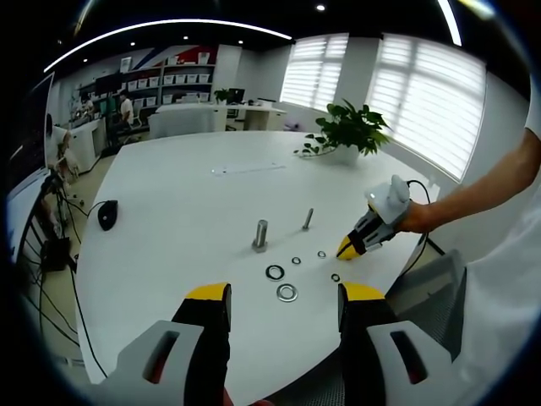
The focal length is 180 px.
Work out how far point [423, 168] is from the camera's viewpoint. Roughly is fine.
Its depth is about 185 centimeters.
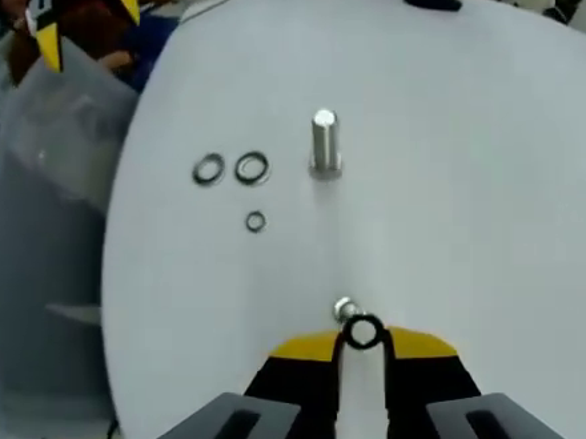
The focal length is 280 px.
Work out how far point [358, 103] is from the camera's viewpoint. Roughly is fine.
Its depth is about 28 centimeters.
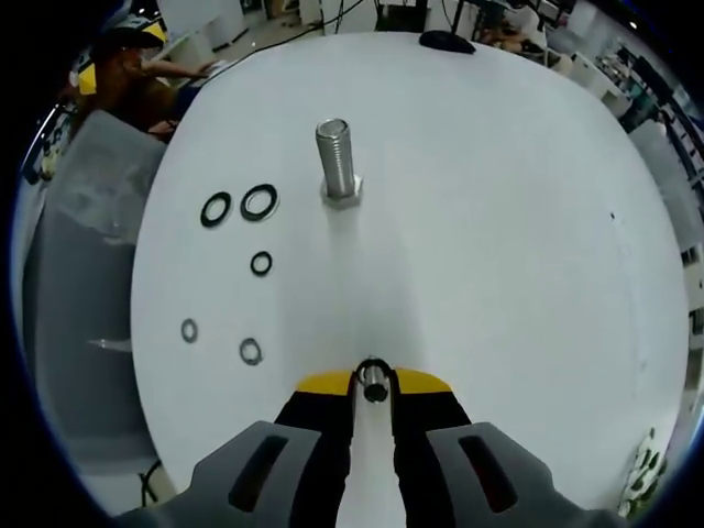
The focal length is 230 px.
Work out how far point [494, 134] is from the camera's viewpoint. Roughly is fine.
Its depth is about 19 centimeters.
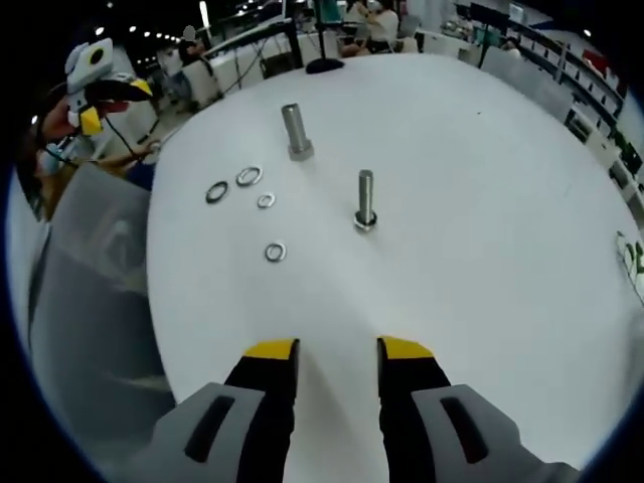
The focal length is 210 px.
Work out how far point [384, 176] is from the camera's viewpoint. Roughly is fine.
Its depth is about 21 centimeters.
